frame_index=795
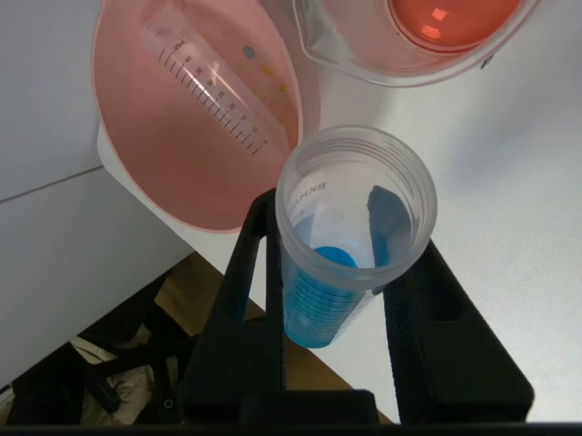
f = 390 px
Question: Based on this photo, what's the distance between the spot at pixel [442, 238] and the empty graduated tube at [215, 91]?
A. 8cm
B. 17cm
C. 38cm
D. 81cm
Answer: B

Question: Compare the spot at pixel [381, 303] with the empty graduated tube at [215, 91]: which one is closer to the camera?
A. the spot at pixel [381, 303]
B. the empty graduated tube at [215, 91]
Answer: B

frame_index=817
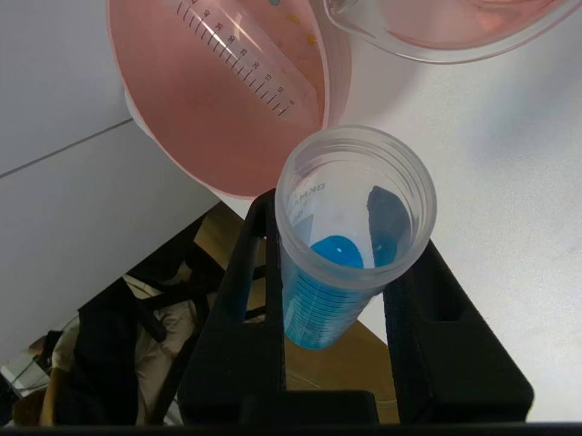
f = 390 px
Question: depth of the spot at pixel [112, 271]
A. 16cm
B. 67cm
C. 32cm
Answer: B

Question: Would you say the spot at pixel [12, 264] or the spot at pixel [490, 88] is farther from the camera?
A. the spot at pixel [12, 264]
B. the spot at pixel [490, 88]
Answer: A

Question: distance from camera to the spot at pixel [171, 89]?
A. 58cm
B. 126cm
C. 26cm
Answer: C

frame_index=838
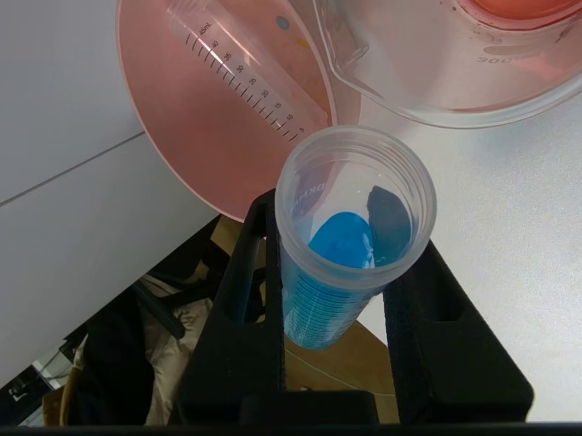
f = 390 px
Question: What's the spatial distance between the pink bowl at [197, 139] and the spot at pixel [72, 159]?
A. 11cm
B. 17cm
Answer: B

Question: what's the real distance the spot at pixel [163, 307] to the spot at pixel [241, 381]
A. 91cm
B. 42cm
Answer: A

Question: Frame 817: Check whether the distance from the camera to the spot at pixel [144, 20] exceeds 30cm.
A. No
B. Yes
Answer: A

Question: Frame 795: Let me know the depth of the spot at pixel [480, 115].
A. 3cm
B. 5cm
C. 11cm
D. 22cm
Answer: D

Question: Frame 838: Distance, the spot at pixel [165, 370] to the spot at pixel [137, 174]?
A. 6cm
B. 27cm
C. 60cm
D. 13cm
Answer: C

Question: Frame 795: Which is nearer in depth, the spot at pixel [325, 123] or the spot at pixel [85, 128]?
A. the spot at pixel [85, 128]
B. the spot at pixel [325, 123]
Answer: B

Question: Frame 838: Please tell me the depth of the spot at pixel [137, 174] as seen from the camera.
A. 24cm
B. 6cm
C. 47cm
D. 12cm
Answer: C

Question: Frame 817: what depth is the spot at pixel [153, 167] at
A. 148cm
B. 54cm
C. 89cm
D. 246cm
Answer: B

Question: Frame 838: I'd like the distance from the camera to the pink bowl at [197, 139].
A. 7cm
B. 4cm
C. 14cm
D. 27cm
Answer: D

